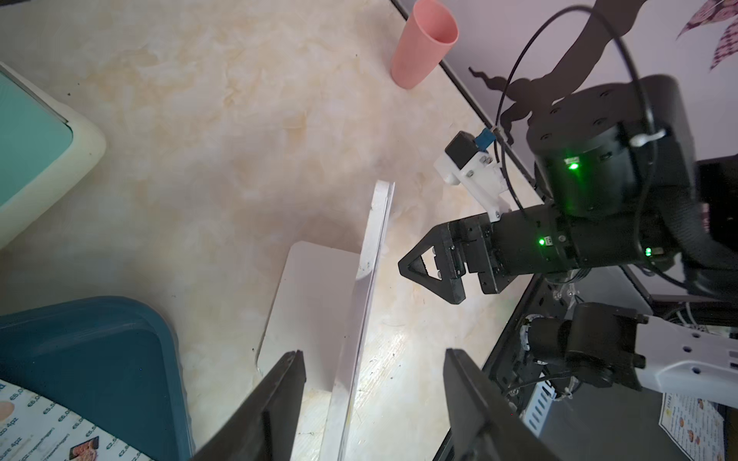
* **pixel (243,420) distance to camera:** 6 centimetres
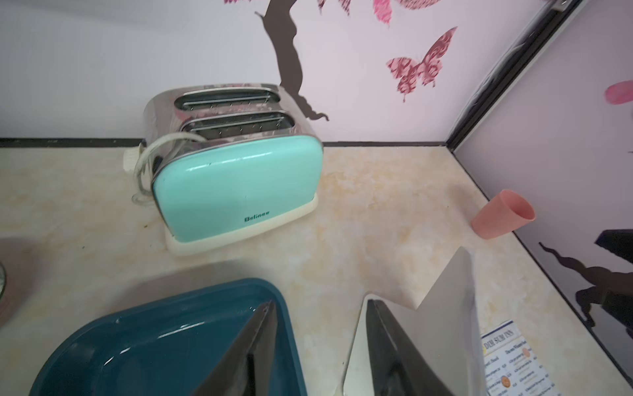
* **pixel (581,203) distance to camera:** 52 centimetres
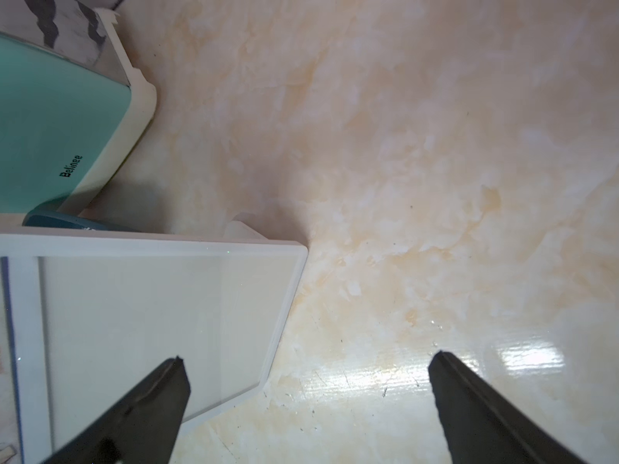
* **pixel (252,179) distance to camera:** 30 centimetres
